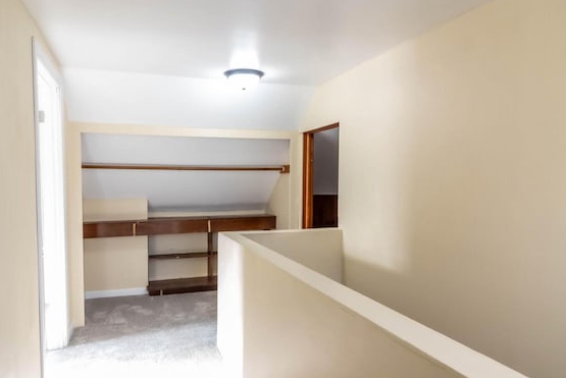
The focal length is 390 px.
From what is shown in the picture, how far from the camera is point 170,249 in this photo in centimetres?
480

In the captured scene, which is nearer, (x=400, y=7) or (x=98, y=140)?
(x=400, y=7)

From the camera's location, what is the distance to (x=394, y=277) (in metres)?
2.64

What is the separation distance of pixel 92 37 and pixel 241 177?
8.11 feet

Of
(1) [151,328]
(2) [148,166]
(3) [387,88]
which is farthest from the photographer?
(2) [148,166]

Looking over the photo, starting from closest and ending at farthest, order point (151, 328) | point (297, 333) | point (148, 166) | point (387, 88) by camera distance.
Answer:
point (297, 333)
point (387, 88)
point (151, 328)
point (148, 166)

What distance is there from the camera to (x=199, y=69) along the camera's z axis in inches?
120

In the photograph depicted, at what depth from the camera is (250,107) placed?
3.74 meters

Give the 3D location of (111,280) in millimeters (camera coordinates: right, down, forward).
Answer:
(-1930, 1034, 4285)

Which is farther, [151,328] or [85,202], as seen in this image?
[85,202]

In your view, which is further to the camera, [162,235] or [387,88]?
[162,235]

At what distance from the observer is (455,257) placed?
216 cm

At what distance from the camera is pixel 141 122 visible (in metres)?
3.60

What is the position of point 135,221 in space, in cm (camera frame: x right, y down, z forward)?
(-162, 36, 418)

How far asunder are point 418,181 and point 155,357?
221 cm

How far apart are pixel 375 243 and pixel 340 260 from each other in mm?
496

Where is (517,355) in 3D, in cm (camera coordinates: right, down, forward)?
(106, 75, 180)

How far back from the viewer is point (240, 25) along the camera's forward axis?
2.21 m

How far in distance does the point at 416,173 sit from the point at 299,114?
1763 mm

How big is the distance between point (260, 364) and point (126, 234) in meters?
2.64

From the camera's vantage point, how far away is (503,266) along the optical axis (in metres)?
1.87

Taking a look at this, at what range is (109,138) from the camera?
366 centimetres

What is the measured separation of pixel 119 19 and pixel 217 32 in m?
0.54
